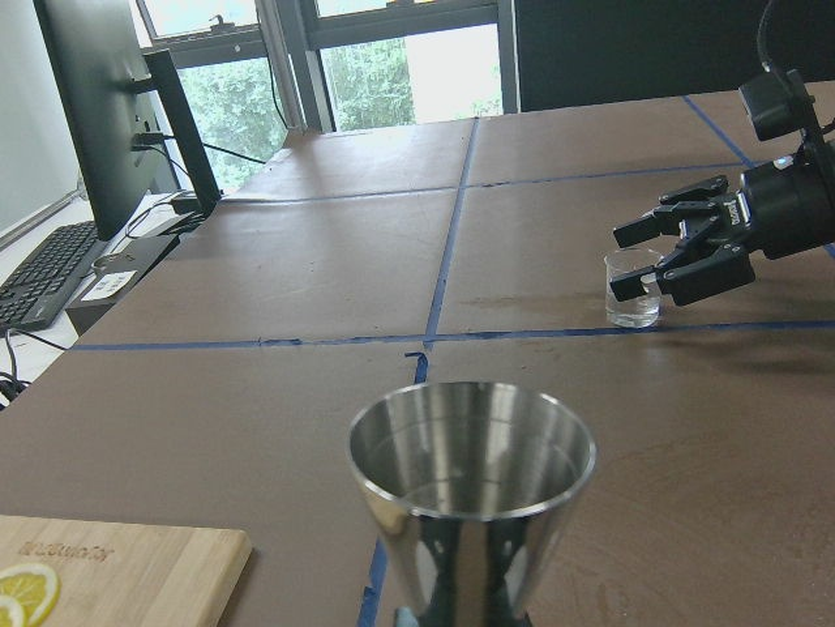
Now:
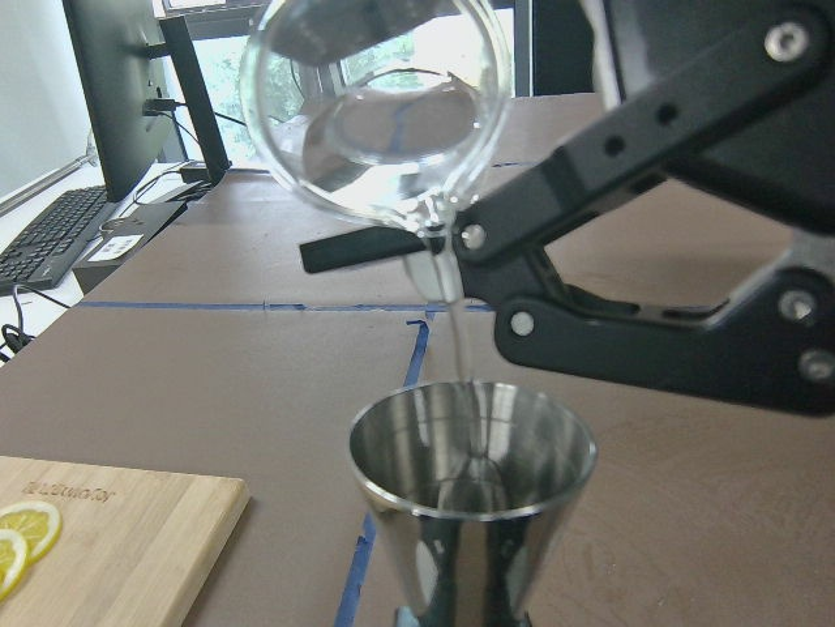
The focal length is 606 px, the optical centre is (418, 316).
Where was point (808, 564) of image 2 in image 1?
[828, 598]
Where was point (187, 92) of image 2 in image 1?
[174, 124]
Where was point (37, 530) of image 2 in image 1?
[34, 595]
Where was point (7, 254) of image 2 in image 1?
[0, 294]
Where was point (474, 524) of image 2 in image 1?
moved
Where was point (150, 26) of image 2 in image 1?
[136, 62]
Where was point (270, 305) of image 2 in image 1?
[266, 341]
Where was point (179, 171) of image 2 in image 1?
[170, 202]
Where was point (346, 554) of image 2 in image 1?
[353, 606]
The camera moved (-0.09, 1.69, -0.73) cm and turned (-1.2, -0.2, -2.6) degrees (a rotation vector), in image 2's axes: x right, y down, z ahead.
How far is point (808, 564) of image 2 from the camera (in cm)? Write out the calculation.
Same point in image 1: (828, 598)
Lens distortion: small
With the camera's turn undone = (828, 598) rotated by (1.2, 0.2, 2.6) degrees = (814, 601)
Shift in y = 601 - 564 = 37 px
Pixels from centre = 601 - 316 = 285 px
Depth = (focal length * move down - pixels from centre * move ahead) / shift = (606 * 1.69 - 285 * (-0.73)) / 37 = (1024.14 - (-208.05)) / 37 = 1232.19 / 37 = 33.3 cm
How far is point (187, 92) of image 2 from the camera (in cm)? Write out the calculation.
Same point in image 1: (174, 124)
Lens distortion: small
With the camera's turn undone = (174, 124) rotated by (1.2, 0.2, 2.6) degrees = (184, 99)
Shift in y = 99 - 92 = 7 px, too small to triangulate
Depth ~ 100.9 cm
